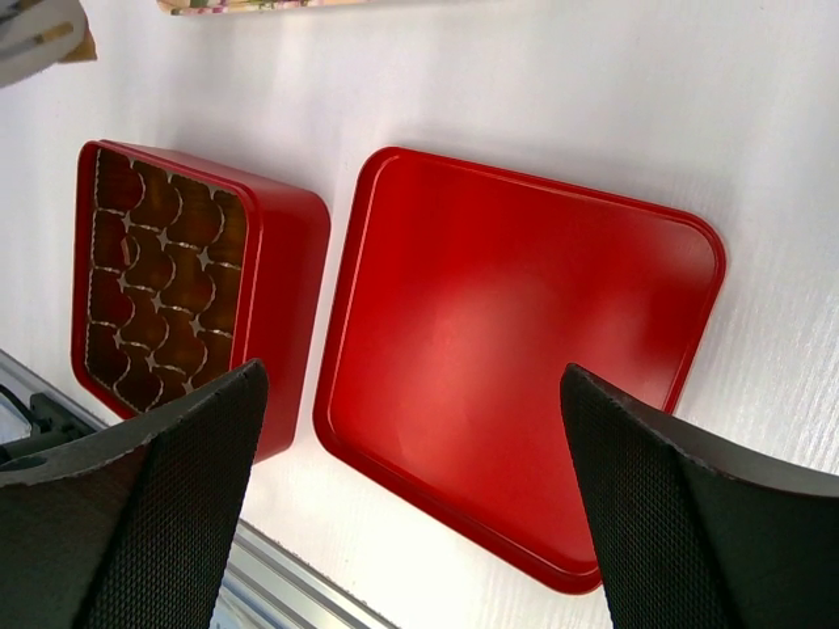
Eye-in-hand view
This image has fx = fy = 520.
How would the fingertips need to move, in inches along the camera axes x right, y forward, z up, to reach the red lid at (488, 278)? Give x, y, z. [1.4, 4.3, 1.4]
